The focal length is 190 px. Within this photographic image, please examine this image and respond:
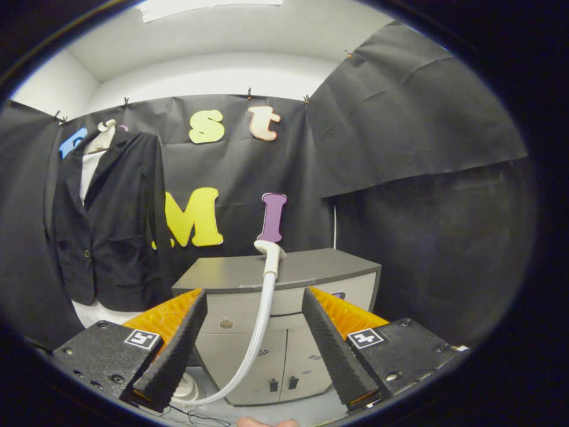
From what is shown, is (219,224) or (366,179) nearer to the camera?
(366,179)

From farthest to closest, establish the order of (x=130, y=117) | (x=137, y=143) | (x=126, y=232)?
(x=130, y=117) → (x=137, y=143) → (x=126, y=232)

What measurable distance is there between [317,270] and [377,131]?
58.0 cm

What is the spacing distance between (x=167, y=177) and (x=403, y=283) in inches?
45.55

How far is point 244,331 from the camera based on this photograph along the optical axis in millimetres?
376

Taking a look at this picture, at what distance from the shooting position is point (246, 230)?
3.123 feet

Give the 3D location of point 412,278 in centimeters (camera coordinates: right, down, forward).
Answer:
(47.6, 25.8, 53.0)

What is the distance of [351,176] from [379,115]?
1.055 feet

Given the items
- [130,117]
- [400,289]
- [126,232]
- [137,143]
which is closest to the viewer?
[126,232]

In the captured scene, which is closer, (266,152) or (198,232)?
(198,232)

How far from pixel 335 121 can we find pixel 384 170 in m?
0.413

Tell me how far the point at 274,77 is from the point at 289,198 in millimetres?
1015

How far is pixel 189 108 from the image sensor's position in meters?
0.848

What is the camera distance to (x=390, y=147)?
536 millimetres

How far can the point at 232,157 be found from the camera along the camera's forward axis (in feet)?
3.016

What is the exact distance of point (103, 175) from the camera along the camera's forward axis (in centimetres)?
34.3

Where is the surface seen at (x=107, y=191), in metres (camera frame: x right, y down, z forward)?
(-0.484, -0.074, 0.354)

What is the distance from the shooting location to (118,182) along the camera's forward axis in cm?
37.2

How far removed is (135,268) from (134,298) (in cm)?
9.9

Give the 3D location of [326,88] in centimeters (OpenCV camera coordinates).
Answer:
(26.1, -77.5, 80.4)

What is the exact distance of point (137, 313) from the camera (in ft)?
1.054

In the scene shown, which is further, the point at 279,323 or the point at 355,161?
the point at 355,161

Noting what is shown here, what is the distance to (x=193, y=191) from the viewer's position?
2.724ft
